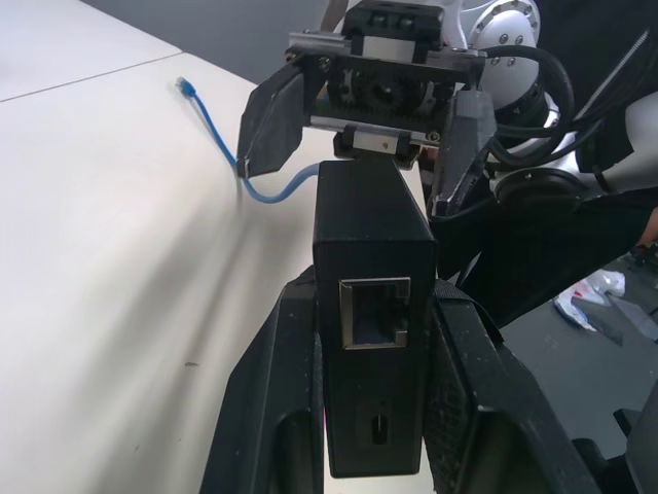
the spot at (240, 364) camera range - 7 centimeters.
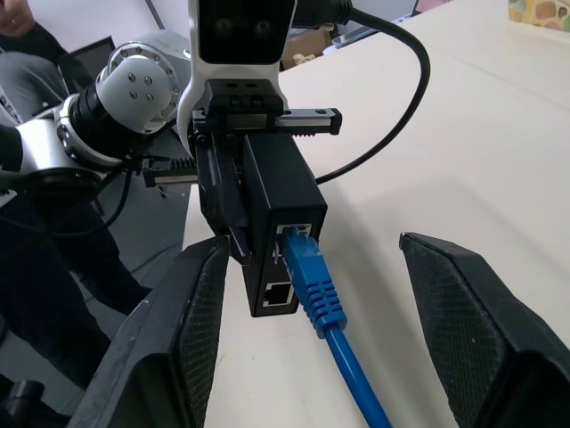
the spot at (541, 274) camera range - 21 centimeters.
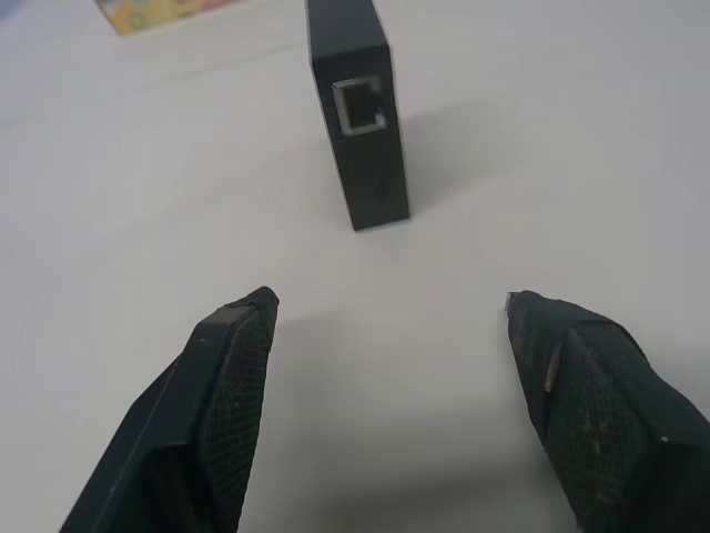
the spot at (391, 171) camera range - 13 centimeters.
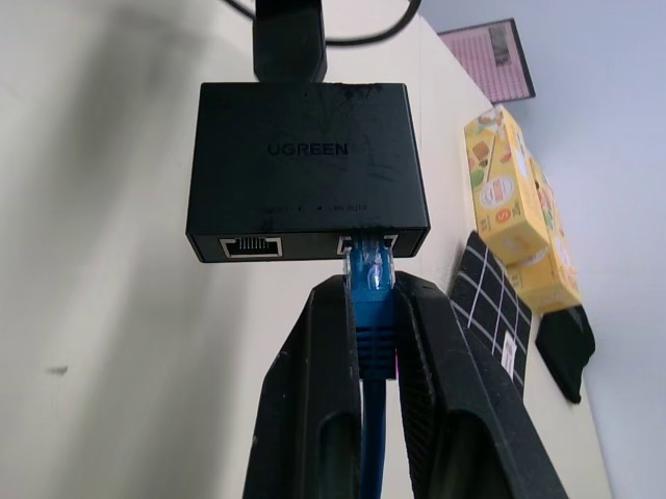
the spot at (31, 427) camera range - 14 centimeters.
